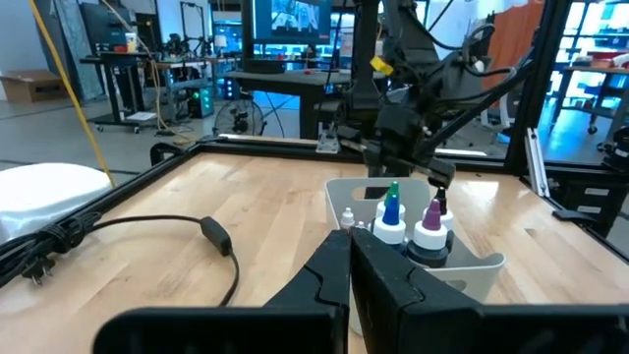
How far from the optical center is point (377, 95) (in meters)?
0.67

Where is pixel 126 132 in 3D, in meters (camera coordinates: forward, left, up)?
(3.751, 2.265, 0.569)

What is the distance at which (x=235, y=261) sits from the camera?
375 mm

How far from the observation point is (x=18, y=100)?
4.44 metres

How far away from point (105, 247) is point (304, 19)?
1268 millimetres

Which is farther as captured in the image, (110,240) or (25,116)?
(25,116)

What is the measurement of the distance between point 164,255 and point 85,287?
0.08 metres

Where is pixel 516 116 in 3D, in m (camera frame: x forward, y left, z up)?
(0.673, -0.425, 0.136)

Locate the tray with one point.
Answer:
(462, 265)

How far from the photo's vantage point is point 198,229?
448 millimetres

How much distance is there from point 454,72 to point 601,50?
16.536 ft

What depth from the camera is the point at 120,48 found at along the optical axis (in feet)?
11.84

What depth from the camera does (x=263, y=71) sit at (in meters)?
1.23

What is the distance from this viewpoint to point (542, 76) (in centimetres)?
62.3

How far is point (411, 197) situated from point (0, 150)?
394.6cm

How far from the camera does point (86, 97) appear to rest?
4.39m

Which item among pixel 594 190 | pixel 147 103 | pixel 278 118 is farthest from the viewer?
pixel 147 103

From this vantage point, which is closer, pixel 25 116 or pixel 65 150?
pixel 65 150
